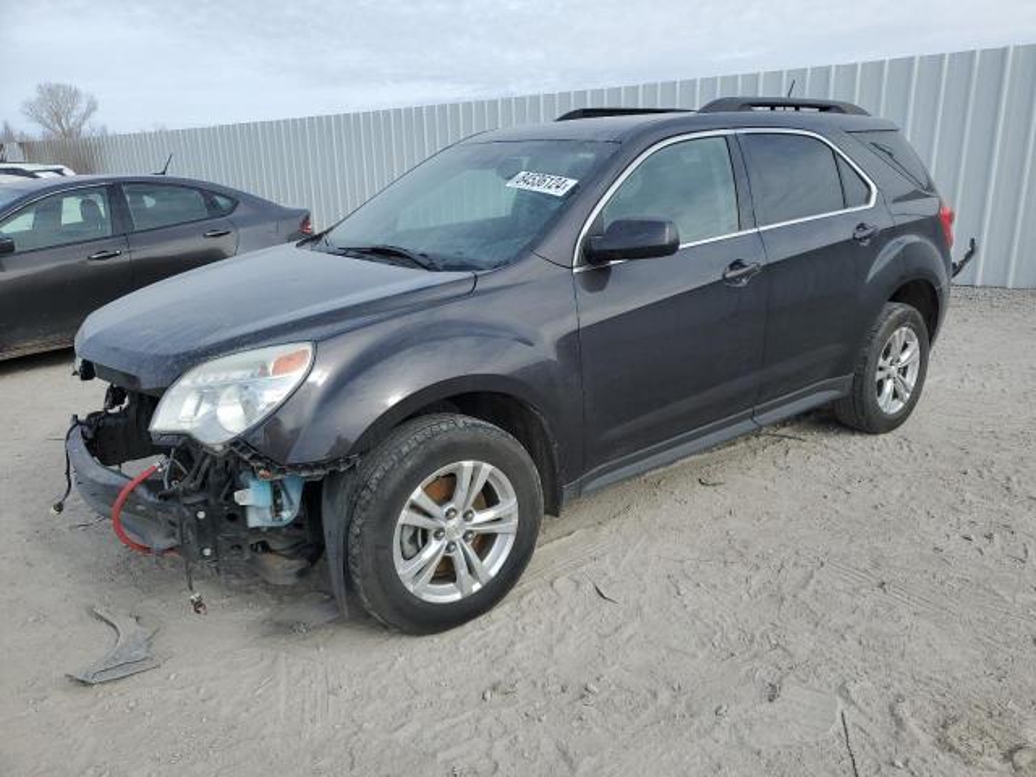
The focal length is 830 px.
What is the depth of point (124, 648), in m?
2.85
